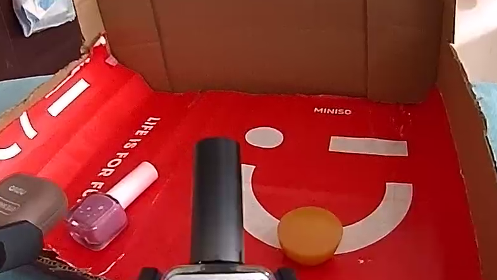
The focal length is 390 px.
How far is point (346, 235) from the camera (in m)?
0.231
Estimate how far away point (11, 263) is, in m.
0.146
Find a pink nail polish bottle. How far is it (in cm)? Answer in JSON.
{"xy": [93, 222], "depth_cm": 24.6}
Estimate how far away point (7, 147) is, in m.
0.307
